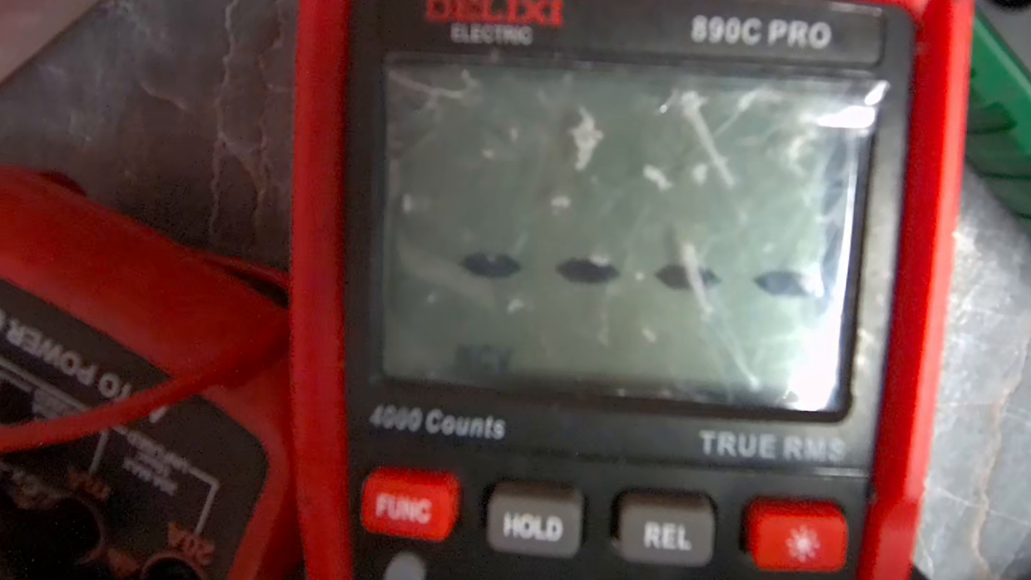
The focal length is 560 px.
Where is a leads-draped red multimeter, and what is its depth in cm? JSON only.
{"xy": [631, 136], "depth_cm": 6.3}
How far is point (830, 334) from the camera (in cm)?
6.4
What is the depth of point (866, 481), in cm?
6.5
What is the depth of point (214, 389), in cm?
8.4
